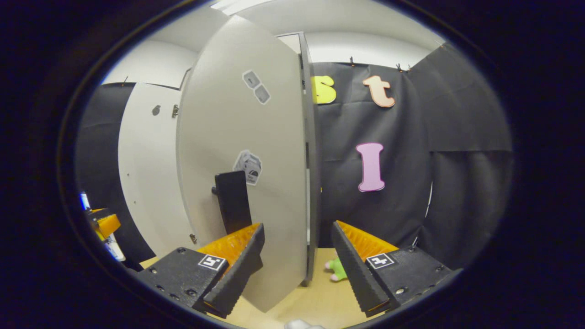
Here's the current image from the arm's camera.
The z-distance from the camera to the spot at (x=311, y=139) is 11.7in.
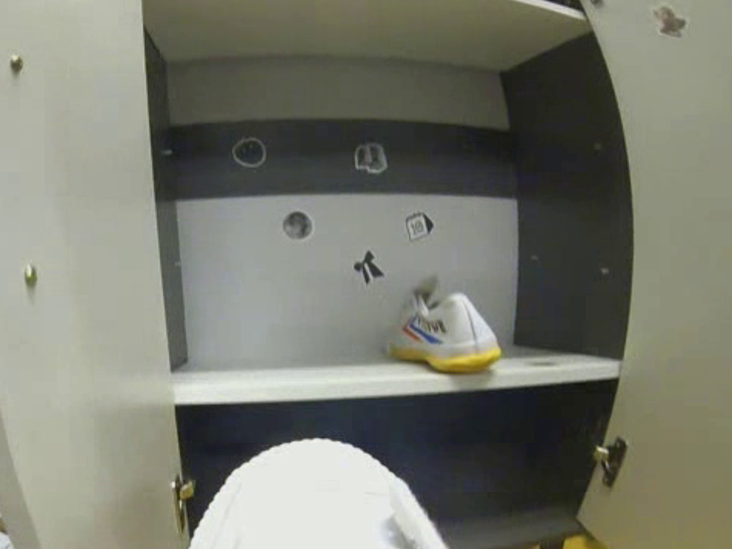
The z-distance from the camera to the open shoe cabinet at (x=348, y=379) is 15.8in.
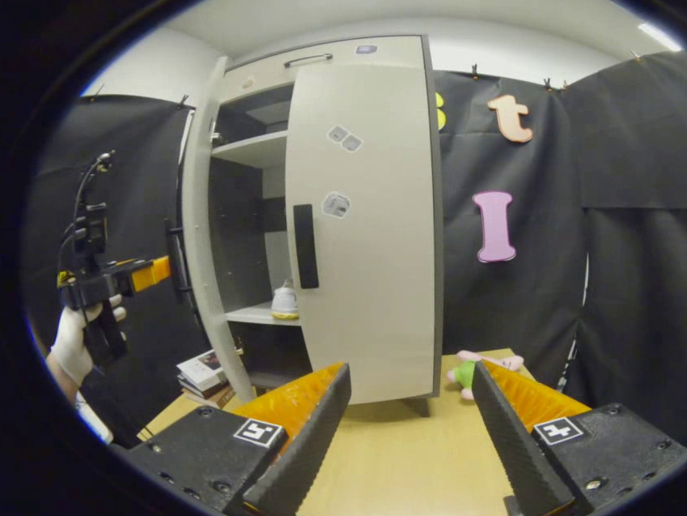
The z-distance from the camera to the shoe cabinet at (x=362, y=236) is 16.9in.
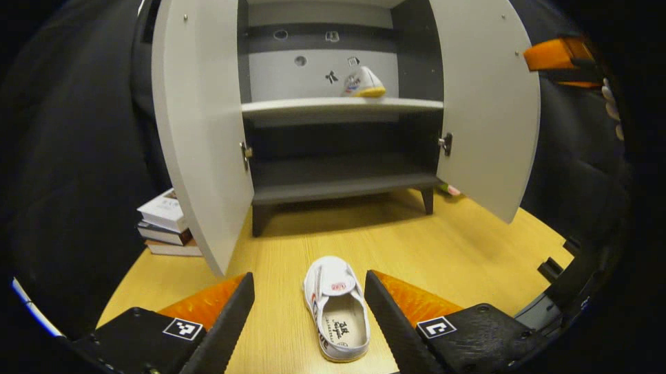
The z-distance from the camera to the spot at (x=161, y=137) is 5.5in.
